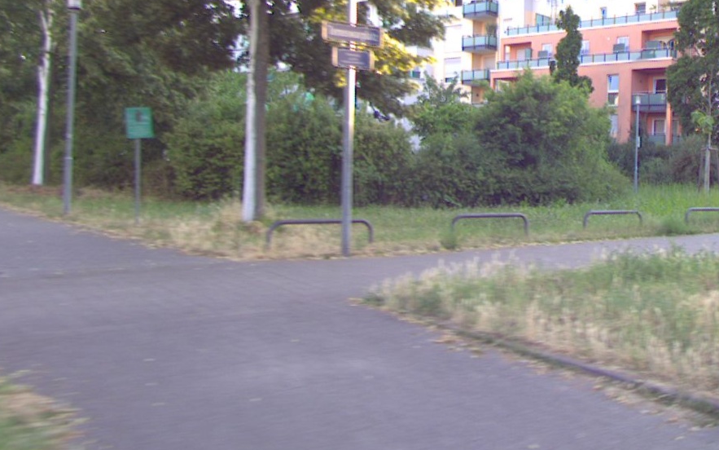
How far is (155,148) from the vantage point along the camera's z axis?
24.1 metres

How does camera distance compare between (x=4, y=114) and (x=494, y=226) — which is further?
(x=4, y=114)

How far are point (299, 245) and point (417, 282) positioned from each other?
143 inches

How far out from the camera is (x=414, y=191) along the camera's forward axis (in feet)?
66.0

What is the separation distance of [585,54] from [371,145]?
138 feet

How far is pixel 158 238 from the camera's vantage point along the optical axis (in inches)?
481

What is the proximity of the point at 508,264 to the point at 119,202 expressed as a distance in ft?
42.9

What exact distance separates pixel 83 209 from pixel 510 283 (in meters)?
12.4

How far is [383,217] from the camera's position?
1649cm

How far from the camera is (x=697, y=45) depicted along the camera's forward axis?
45.3 meters

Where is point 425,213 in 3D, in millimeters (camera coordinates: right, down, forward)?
(1442, -243, 17431)

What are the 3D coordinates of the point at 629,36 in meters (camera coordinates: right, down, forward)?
(19.36, -13.08, 55.55)

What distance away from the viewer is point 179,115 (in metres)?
23.2

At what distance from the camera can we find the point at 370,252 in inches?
425

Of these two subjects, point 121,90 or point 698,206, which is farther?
point 121,90

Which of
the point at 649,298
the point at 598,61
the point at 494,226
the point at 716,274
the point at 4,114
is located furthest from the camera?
the point at 598,61

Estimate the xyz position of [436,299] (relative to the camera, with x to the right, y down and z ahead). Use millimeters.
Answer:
(683, 628, 7121)

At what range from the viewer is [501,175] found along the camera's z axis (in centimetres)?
2025

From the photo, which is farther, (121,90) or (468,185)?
(121,90)

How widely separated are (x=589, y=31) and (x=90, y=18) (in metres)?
50.4

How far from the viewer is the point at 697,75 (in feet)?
142

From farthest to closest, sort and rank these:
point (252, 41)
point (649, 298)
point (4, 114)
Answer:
point (4, 114) > point (252, 41) > point (649, 298)

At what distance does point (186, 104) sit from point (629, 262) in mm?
16301
